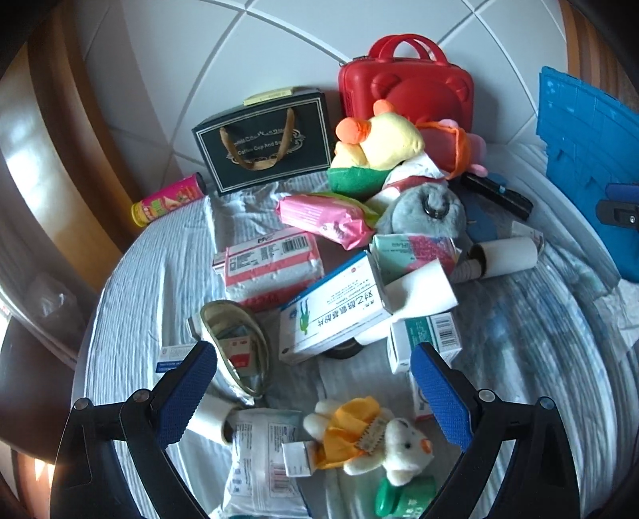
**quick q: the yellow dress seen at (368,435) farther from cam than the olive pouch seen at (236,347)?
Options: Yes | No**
No

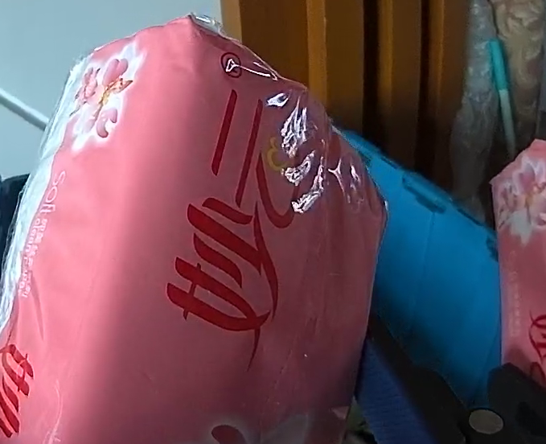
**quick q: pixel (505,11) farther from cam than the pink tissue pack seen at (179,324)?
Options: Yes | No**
Yes

